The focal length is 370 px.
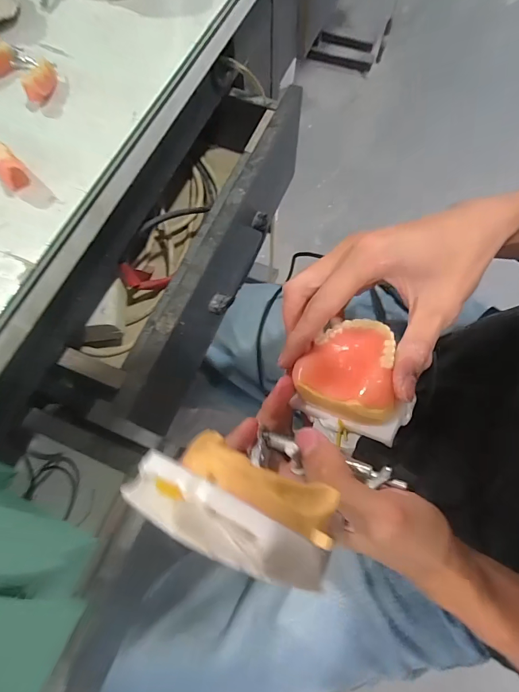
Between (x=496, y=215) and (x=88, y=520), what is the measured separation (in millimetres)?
392

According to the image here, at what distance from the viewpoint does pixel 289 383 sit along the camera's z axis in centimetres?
24.1

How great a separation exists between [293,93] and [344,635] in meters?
0.514

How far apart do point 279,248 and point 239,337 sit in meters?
0.823

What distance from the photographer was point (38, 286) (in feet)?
0.705

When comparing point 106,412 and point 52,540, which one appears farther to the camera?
point 106,412

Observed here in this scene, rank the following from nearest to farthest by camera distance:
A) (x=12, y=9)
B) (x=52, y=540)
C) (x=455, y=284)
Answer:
(x=52, y=540) → (x=455, y=284) → (x=12, y=9)

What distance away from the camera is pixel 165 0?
0.989 ft

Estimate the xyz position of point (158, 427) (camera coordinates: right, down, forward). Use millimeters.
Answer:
(-106, 85, 387)

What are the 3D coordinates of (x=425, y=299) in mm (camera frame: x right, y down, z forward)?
(99, -28, 221)

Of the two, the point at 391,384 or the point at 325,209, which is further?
the point at 325,209

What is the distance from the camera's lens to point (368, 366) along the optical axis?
0.222m

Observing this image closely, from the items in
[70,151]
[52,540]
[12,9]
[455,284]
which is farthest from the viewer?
[12,9]

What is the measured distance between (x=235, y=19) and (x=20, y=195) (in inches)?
8.96

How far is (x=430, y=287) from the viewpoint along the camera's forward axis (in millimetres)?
220

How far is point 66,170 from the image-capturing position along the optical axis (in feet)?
0.774

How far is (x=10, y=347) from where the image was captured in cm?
21.1

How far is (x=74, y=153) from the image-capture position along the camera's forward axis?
0.242 meters

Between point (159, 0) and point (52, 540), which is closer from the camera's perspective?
point (52, 540)

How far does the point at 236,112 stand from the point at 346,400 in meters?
0.462

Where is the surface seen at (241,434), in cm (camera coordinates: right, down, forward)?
(-1.1, 5.3, 22.4)

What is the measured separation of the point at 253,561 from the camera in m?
0.112

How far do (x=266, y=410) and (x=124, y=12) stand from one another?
0.330 meters
